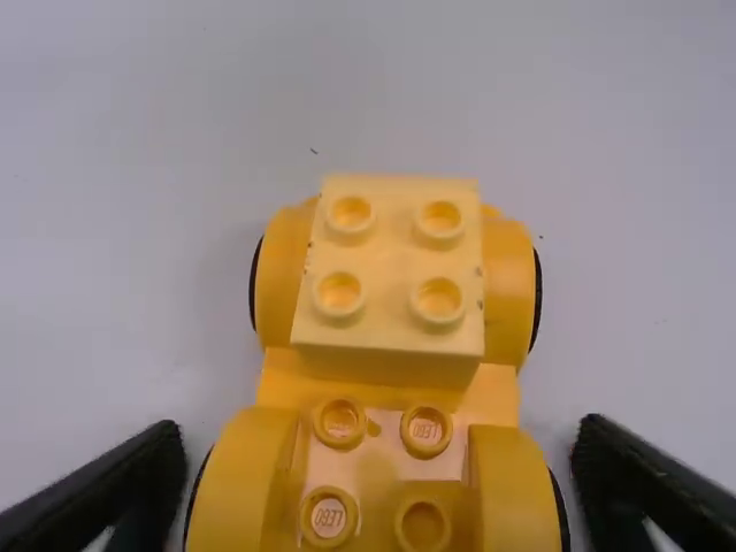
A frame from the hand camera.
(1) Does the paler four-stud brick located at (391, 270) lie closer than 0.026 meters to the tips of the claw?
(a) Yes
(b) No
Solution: b
